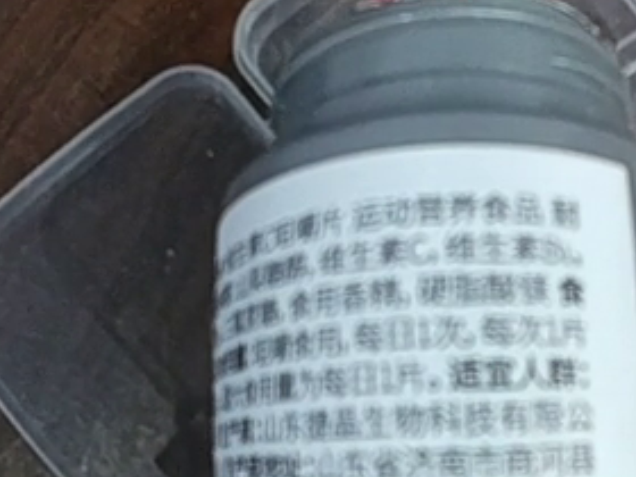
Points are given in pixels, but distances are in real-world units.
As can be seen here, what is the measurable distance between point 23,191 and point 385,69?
0.330 feet

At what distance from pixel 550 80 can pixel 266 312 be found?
0.034m

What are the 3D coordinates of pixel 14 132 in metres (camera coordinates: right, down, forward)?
(-0.063, -0.022, 0.150)

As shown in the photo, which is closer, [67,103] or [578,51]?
[578,51]

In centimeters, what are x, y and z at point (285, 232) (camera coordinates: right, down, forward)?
(-0.3, 0.0, 6.4)

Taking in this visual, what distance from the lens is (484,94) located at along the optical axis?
0.217ft

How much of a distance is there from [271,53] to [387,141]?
0.084m

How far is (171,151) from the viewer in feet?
0.483

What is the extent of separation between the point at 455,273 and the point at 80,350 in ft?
0.365

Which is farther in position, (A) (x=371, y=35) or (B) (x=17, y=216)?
(B) (x=17, y=216)

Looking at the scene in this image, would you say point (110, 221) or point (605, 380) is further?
point (110, 221)

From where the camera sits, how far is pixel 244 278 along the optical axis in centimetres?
6.8

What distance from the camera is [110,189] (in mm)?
148

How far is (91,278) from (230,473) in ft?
0.305

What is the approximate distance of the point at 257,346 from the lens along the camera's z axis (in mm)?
63

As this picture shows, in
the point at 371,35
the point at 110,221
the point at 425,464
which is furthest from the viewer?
the point at 110,221

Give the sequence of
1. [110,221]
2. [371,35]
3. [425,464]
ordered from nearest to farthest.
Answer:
[425,464], [371,35], [110,221]

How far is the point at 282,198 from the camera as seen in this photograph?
65 millimetres

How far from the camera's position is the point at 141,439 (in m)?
0.148

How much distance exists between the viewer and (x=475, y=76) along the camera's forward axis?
0.068 m

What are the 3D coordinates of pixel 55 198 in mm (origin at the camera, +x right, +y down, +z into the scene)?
(-53, -9, 149)

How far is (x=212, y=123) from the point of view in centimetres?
14.7

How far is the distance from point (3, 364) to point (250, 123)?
0.235 feet
